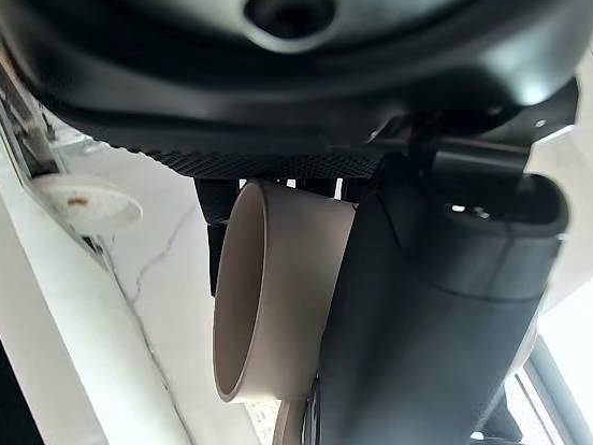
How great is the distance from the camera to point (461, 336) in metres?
0.06

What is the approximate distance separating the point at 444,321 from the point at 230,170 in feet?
0.23

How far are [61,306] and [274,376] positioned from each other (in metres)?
0.30

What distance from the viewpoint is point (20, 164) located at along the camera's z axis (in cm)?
38.6

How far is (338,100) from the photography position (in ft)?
0.18

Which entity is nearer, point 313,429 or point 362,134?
point 362,134

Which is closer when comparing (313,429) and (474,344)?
(474,344)

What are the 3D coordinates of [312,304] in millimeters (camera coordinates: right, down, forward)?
(5, 26, 99)

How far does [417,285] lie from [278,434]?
8.0cm

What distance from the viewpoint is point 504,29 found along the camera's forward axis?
0.04 metres

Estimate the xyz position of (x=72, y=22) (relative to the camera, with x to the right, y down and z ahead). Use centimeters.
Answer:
(-3.0, -2.7, 4.5)

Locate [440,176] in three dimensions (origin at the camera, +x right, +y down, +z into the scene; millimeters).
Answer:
(26, -8, 58)

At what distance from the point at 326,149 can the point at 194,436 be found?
853 millimetres

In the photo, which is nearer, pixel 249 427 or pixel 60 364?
pixel 60 364

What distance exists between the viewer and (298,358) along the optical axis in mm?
98

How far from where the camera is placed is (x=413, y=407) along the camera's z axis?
0.235 feet

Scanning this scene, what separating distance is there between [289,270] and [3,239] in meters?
0.30

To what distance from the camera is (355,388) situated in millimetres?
77

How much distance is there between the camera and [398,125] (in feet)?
0.20

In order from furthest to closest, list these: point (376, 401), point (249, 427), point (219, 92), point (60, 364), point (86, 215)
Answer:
point (249, 427) > point (86, 215) > point (60, 364) > point (376, 401) > point (219, 92)

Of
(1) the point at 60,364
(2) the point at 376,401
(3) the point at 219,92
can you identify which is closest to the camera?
(3) the point at 219,92

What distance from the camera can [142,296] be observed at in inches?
30.15

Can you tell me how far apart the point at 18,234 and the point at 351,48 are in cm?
34.3
